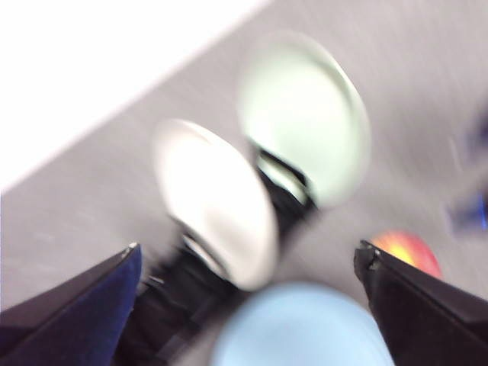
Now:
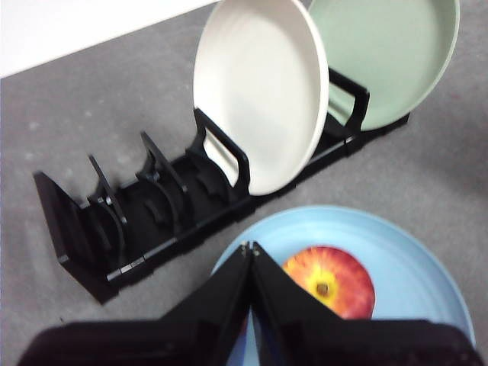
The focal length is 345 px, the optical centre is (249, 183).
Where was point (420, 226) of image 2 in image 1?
hidden
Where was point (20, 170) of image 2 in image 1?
[49, 282]
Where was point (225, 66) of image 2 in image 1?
[193, 178]
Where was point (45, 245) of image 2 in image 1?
hidden
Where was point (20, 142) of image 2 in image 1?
[41, 255]
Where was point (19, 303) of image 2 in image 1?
out of view
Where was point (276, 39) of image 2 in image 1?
[227, 165]
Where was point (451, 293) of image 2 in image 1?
hidden
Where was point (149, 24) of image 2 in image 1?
[125, 107]
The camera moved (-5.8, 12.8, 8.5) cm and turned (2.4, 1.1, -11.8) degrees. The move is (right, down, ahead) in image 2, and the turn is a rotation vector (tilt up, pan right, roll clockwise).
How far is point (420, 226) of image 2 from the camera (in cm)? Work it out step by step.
Same point in image 1: hidden, so can't triangulate
Estimated depth ~ 33.6 cm
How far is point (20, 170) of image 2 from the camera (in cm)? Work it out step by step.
Same point in image 1: (49, 282)
Lens distortion: small
Corrected for the turn = (49, 282) rotated by (-2.4, -1.1, 11.8) degrees = (20, 254)
Disparity in y = 254 - 170 = 84 px
Pixels from centre = 254 - 183 = 71 px
Depth = (focal length * move down - pixels from centre * move ahead) / disparity = (345 * 12.8 - 71 * 8.5) / 84 = (4416 - 603.5) / 84 = 3812.5 / 84 = 45.4 cm
